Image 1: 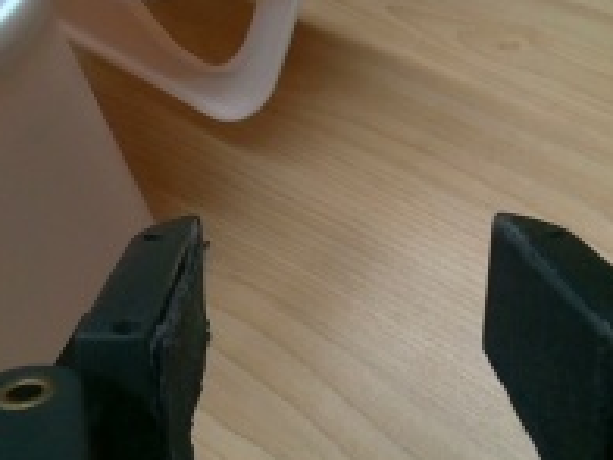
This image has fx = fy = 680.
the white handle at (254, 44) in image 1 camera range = 8.9in
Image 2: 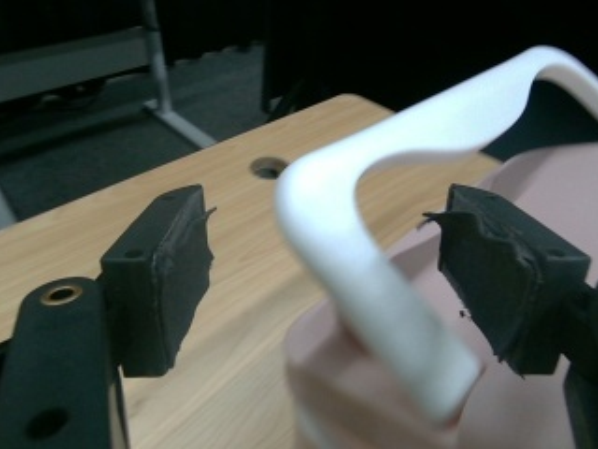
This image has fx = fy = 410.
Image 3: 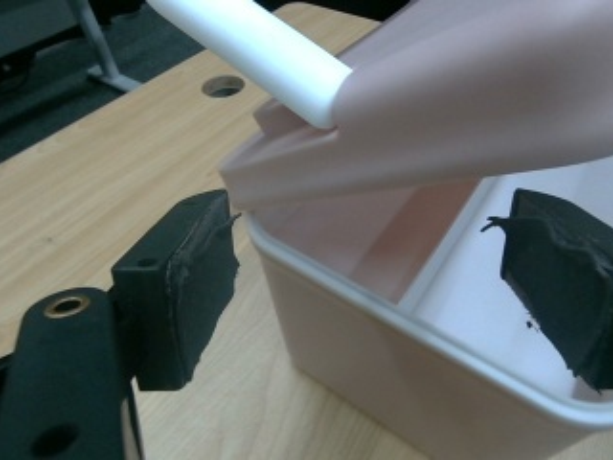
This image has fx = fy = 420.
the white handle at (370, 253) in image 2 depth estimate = 4.0in
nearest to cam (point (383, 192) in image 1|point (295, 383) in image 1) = Point (295, 383) in image 1
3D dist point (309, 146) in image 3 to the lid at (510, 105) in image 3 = 2.1in
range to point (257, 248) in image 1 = 10.0in
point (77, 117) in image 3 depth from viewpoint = 63.9in
